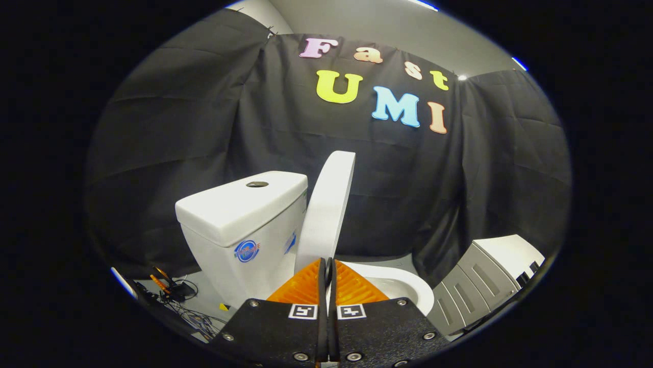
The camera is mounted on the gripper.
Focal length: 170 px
How far apart are point (314,268) and point (391,271) in real space, point to point? Tell me briefly.

Straight line: 43.8 cm.

From the camera, how far is the round flush button @ (257,184)? Tell me briefly.

I'd say 30.3 cm.

What's the 3D distance point (205,134) to point (206,155)? Tell me briefly.

My estimate is 13.5 cm.

Locate the tank and estimate the distance from the camera (cm).

(245,214), 18.5 cm

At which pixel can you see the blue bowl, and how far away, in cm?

I can't spot any blue bowl.

How much distance lies between the white toilet bowl @ (408,285) and point (305,292), point to point? Tell me briefly.

Approximately 46.4 cm.

